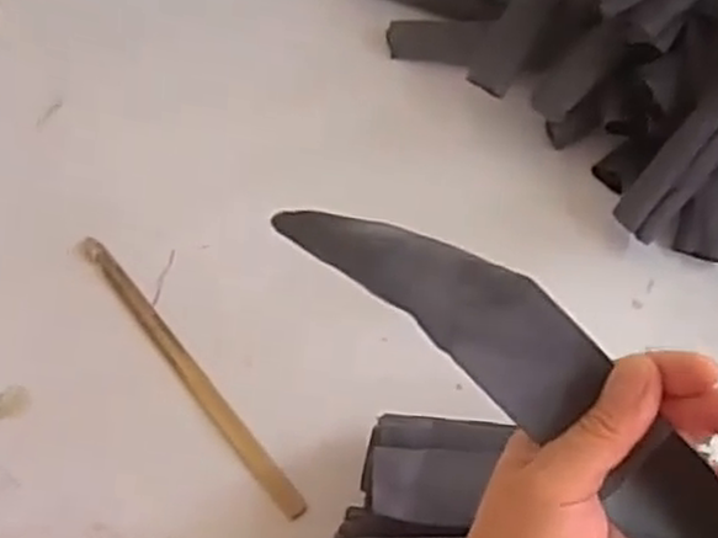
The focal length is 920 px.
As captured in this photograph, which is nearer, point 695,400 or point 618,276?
point 695,400

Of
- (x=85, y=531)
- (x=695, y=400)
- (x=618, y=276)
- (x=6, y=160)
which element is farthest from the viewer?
(x=6, y=160)

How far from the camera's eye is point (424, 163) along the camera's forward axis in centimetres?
68.8

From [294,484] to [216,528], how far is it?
0.06 m

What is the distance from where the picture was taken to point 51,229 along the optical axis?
0.70 metres

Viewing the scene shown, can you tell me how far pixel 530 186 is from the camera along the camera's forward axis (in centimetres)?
68.2

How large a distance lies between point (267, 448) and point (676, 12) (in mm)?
386

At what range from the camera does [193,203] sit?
2.353ft

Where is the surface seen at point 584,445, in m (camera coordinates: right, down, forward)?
(0.080, 0.063, 0.319)

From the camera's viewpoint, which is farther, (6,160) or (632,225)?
(6,160)

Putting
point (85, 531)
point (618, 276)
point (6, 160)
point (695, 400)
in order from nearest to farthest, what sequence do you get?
point (695, 400)
point (85, 531)
point (618, 276)
point (6, 160)

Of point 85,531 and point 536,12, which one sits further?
point 536,12

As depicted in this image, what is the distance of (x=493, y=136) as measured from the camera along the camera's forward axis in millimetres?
703

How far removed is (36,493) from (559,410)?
1.301 ft

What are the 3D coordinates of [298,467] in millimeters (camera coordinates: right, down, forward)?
(-39, 127, 584)

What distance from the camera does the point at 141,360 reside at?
0.64 metres

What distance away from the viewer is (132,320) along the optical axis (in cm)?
66.3

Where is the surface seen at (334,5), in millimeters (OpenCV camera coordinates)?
(-20, -224, 822)

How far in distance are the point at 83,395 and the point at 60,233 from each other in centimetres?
13.6

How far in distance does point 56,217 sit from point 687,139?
45.9cm

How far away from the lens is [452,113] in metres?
0.71

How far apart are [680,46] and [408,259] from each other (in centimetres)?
36.2

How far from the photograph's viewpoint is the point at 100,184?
0.73m
